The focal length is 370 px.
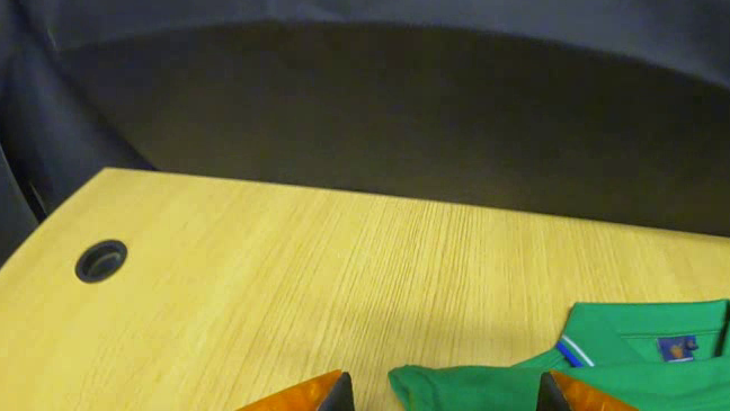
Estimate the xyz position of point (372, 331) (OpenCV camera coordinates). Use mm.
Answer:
(2, 102, 247)

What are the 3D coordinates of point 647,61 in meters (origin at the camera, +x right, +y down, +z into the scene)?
(0.181, -0.124, 0.175)

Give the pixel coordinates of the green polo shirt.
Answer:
(657,409)

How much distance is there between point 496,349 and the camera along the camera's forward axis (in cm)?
22.2

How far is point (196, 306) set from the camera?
276 millimetres

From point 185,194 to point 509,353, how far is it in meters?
0.388

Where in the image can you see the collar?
(657,324)

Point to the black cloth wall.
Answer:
[454,105]

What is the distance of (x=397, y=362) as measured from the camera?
0.225 meters

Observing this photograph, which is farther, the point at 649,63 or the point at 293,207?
the point at 293,207

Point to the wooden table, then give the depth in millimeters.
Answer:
(240, 285), 289 millimeters

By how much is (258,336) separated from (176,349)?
0.079 metres

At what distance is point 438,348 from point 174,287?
24.2 cm

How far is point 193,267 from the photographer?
0.309 m

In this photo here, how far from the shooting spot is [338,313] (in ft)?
0.857

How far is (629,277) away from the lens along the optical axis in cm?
24.7

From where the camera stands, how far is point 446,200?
0.337 metres

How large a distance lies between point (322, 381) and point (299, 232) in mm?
204

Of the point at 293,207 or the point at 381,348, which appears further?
the point at 293,207

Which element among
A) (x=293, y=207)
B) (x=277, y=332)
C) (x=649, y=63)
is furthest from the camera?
(x=293, y=207)

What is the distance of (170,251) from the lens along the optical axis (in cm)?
32.8
